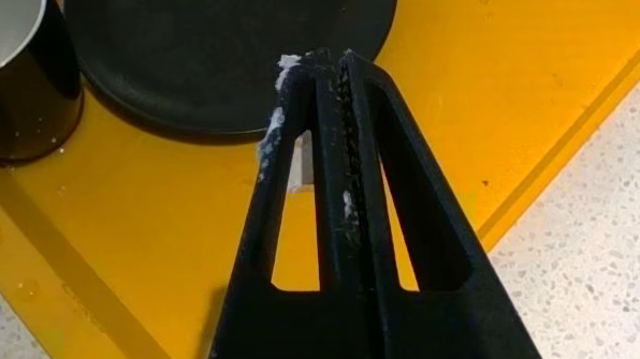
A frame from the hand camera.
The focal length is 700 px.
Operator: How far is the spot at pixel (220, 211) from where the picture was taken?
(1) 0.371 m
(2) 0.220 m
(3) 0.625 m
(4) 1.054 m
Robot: 1
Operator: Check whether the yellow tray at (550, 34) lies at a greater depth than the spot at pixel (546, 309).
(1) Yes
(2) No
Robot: 1
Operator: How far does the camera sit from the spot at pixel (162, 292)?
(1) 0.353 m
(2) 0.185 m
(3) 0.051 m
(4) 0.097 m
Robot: 1
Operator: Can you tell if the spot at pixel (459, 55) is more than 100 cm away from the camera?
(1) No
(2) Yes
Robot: 1
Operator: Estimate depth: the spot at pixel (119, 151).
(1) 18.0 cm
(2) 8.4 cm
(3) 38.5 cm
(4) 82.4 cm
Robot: 3
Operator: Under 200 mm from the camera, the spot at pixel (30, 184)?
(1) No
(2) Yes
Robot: 1
